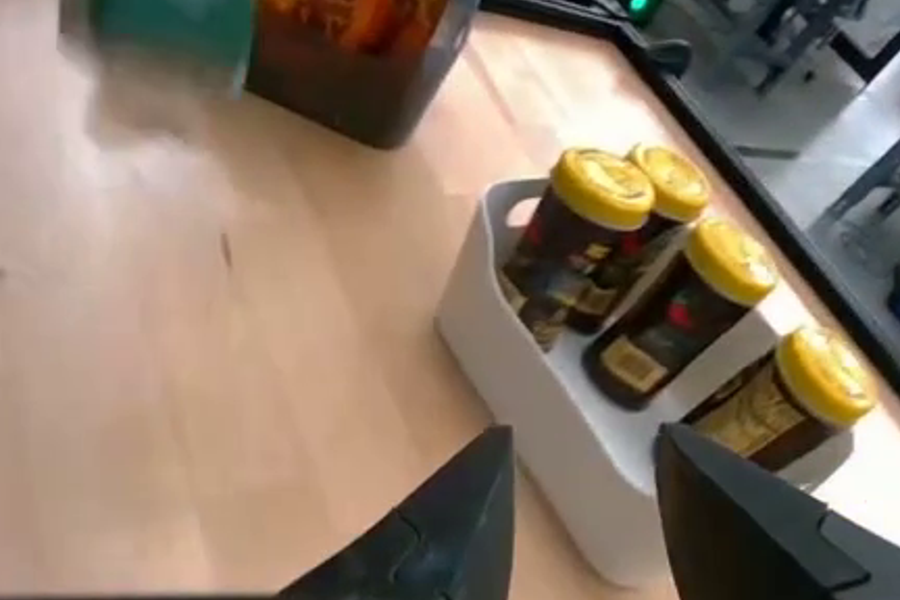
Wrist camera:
**Question:** Would the tool's pointing direction hit within 0.04 m of the white tray located at (582, 438)? True or false?
**Answer:** False.

**Question:** Estimate how far the jar located at (721, 278) sits to the left or right of the gripper tips.
**Answer:** Best guess: 0.077 m to the right.

**Question:** Ignoring left-right and up-down, how far ahead of the fingers along the approach axis is the jar located at (721, 278)?
**Answer:** 0.208 m from the fingertips.

**Question:** What forward advance puts the fingertips level with the white tray located at (582, 438)?
**Answer:** That'd be 0.163 m.

